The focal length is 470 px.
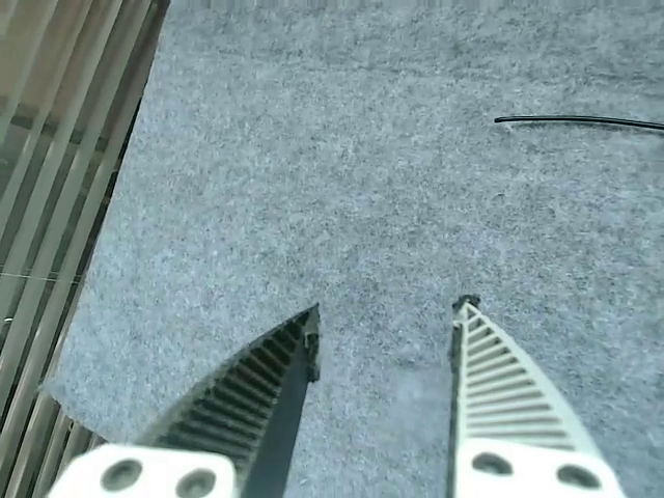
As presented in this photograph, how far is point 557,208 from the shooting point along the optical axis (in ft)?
0.715

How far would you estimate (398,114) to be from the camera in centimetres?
26.8

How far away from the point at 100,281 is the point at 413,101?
0.289 m

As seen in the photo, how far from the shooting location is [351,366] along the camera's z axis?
0.855 ft

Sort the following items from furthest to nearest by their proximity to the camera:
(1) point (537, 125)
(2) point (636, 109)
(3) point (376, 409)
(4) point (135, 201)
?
(4) point (135, 201), (3) point (376, 409), (1) point (537, 125), (2) point (636, 109)

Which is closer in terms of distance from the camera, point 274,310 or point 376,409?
point 376,409

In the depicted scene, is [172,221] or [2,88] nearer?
[172,221]

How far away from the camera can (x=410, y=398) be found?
241mm

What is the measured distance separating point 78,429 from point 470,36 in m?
0.434

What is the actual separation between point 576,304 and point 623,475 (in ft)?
0.233

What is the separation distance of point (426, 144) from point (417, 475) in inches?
6.74

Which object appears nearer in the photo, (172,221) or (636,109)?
(636,109)

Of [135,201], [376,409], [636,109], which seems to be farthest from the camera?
[135,201]

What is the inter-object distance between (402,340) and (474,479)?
0.177m

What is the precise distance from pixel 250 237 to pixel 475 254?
14.8cm

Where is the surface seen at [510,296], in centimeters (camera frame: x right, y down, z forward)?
(8.5, 2.2, 22.3)

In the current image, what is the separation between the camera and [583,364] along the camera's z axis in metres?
0.204

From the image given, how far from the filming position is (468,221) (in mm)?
238

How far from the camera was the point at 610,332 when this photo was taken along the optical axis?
0.200 meters

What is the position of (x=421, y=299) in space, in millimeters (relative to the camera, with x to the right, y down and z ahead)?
(47, 26, 245)

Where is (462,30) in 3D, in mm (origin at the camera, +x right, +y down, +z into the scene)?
(71, -119, 255)

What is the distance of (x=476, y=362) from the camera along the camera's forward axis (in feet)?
0.344

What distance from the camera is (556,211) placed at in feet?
0.715
